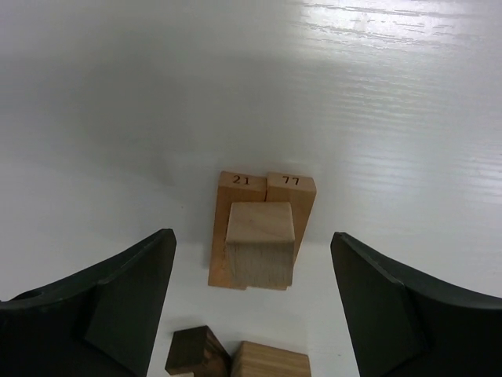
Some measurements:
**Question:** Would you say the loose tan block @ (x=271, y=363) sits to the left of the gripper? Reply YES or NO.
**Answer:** NO

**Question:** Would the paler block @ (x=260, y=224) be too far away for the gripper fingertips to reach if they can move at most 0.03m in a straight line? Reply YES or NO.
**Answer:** NO

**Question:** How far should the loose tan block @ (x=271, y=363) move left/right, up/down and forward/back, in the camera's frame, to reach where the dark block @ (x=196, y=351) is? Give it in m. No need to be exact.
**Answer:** left 0.05; up 0.02; back 0.02

